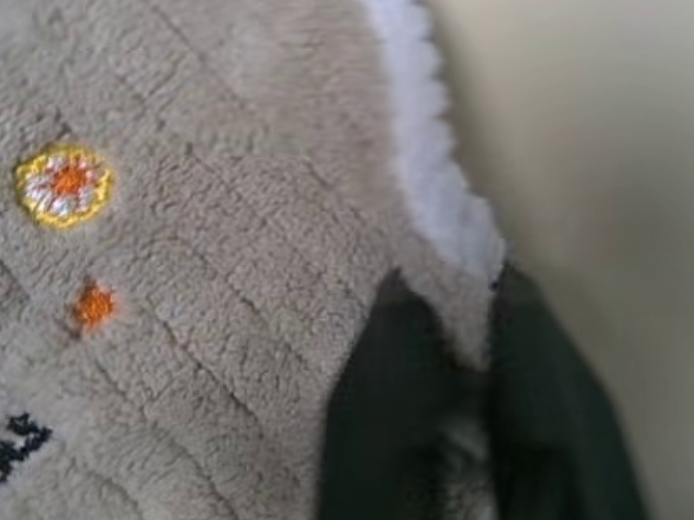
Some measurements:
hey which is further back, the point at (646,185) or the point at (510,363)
point at (646,185)
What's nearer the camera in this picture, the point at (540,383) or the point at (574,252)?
point at (540,383)
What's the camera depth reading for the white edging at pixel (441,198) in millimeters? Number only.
107
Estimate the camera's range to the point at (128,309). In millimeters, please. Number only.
109
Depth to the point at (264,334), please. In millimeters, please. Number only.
111
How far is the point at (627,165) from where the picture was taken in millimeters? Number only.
116
